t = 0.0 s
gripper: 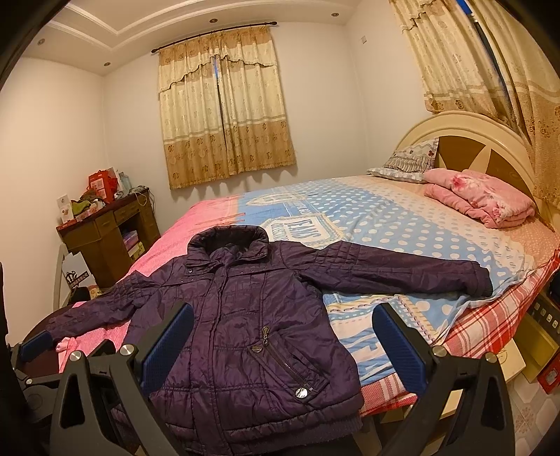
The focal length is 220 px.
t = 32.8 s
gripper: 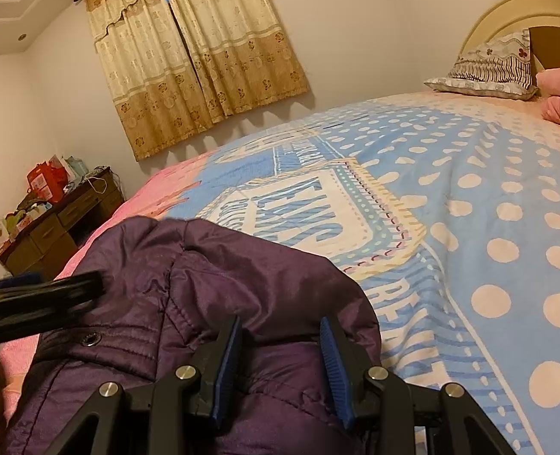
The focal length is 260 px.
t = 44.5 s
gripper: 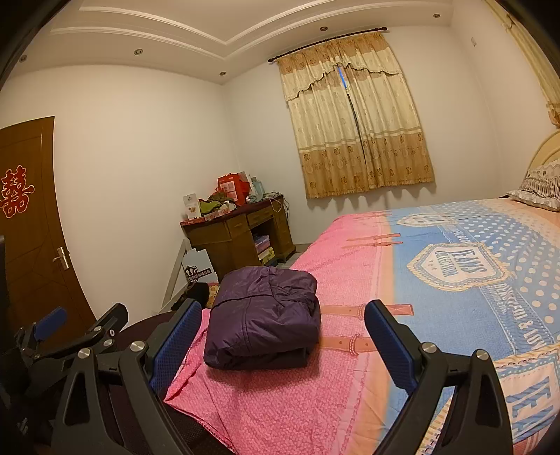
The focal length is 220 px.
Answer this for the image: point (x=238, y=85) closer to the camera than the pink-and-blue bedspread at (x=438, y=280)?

No

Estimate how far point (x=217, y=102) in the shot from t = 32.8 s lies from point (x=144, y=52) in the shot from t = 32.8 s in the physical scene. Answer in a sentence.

I'd say 0.8 metres.

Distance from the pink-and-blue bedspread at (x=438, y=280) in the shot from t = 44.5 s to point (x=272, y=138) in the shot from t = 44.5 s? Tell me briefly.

About 2.3 metres, straight-line.

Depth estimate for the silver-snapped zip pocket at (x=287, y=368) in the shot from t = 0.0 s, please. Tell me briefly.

0.3 metres from the camera.

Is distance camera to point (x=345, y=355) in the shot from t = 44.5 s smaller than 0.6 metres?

Yes

